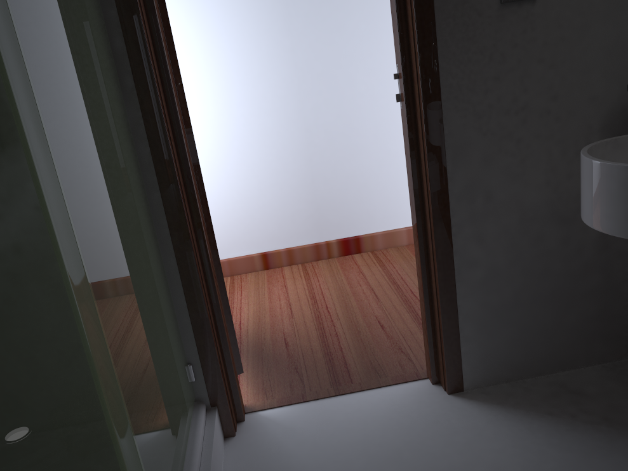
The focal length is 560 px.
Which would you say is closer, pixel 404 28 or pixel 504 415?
pixel 404 28

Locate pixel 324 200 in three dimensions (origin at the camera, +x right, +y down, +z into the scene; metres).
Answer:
(0.06, -0.21, 3.36)

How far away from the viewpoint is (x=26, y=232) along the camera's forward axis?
0.91 meters

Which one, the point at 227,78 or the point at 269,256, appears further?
the point at 269,256

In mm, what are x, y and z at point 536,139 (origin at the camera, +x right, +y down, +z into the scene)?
(687, -297, 1741)

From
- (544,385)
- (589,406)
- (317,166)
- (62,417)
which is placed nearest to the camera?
(62,417)

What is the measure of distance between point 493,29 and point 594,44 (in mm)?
319

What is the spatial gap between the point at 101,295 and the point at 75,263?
183mm

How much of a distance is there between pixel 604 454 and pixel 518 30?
1.24 metres

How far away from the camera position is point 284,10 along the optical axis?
9.95ft

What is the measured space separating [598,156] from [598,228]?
0.81 feet

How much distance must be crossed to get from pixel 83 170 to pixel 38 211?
24 centimetres

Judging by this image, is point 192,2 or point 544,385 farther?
point 192,2

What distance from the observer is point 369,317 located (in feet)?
8.57

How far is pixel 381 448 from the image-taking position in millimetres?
1756

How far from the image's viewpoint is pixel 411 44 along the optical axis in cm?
166

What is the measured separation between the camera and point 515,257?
1.85m

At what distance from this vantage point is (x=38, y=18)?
1.02 m

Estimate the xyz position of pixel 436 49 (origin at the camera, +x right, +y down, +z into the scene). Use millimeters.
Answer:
(354, -539, 1629)

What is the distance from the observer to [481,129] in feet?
5.62

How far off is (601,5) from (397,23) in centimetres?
59

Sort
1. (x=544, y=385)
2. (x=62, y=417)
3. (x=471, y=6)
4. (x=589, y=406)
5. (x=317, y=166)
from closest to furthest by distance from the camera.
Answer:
(x=62, y=417)
(x=471, y=6)
(x=589, y=406)
(x=544, y=385)
(x=317, y=166)

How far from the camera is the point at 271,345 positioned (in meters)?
2.49
